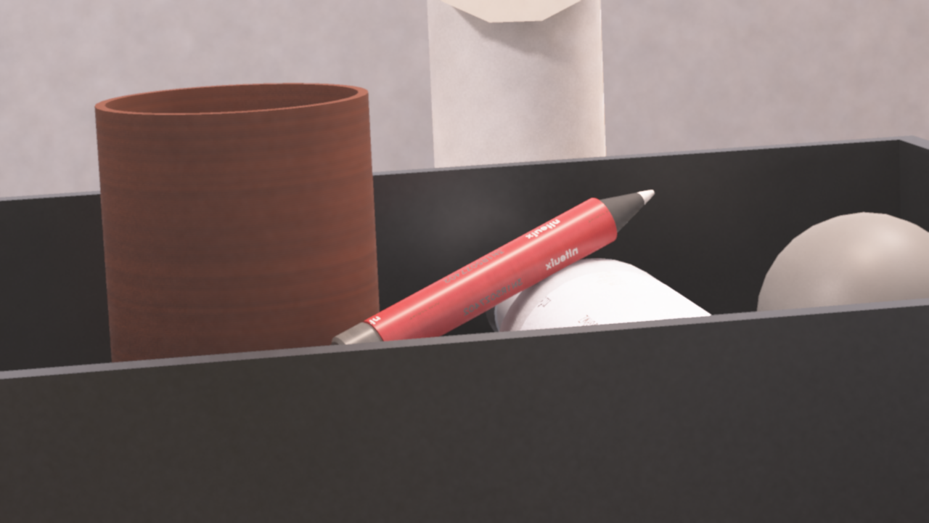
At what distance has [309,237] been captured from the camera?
75.3cm

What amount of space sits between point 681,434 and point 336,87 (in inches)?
9.02

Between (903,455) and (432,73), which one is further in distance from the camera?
(432,73)

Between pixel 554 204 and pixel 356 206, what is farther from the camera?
pixel 554 204

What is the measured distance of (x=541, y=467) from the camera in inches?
24.01

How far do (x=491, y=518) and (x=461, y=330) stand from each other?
296mm

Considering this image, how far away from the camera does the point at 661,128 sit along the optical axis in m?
4.087

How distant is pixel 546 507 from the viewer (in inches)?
24.08

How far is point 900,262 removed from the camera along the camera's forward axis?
0.772 meters

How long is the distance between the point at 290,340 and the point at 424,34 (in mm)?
3249

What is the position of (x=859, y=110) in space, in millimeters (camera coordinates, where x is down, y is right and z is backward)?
(-242, 633, -4153)

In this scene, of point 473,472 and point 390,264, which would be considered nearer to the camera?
point 473,472

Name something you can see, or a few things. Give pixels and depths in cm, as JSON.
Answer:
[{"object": "marker", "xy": [500, 273], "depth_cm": 75.5}]

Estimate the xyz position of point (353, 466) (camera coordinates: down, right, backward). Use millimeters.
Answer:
(48, -26, -601)

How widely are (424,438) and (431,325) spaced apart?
0.144 metres

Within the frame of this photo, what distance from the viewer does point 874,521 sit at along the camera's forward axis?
2.058ft

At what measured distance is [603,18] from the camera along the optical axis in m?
4.038

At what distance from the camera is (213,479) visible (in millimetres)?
596
